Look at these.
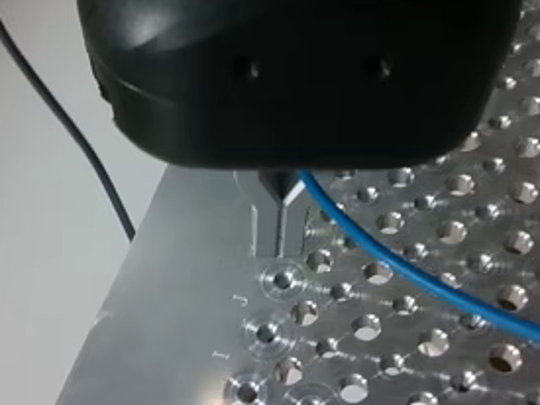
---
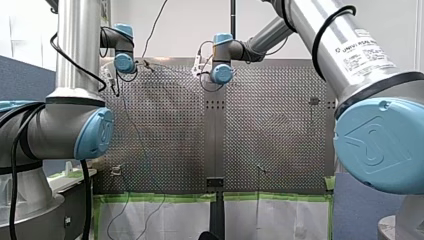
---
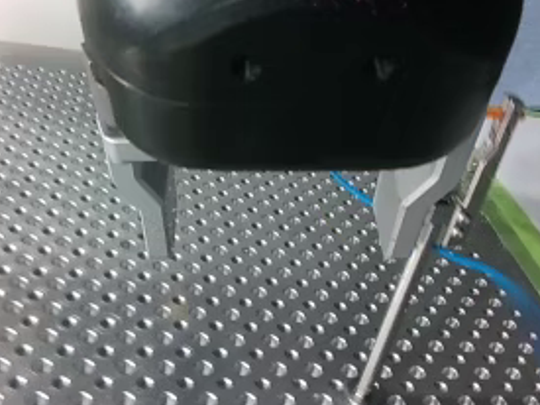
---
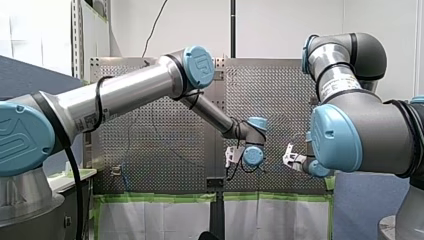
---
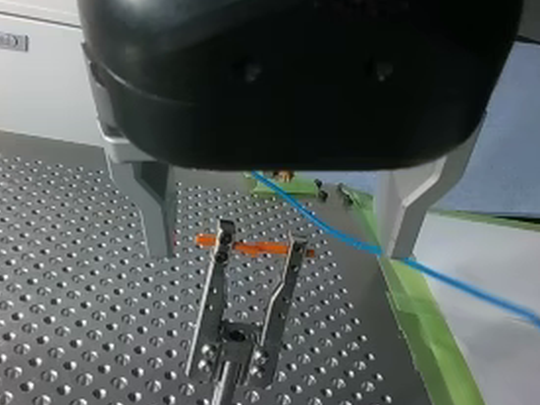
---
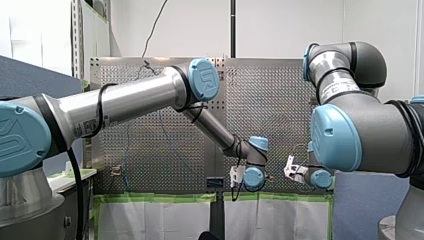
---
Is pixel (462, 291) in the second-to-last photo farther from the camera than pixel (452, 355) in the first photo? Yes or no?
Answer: Yes
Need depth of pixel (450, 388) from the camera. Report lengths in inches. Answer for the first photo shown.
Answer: 7.0 inches
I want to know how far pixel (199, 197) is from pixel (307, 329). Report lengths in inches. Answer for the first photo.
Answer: 2.7 inches
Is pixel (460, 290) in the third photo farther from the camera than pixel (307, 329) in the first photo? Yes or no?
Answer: Yes
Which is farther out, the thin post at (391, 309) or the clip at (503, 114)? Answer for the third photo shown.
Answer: The thin post
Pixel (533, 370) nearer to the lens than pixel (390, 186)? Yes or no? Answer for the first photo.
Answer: Yes
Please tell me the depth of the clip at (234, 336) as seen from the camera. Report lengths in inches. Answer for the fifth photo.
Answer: 8.5 inches
